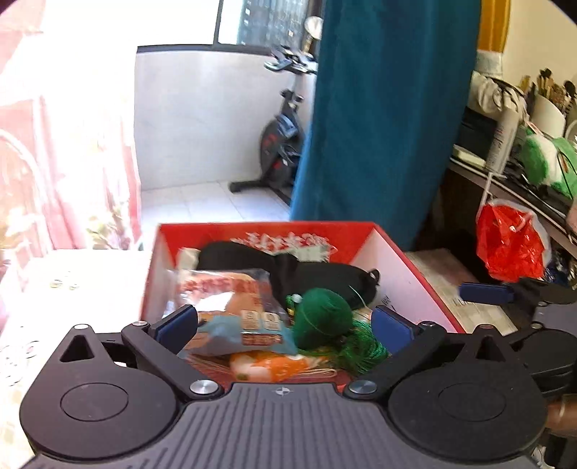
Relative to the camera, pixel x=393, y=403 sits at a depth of 0.051 m.
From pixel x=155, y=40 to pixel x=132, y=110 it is 1.164 m.
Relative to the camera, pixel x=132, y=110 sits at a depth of 0.726 m.
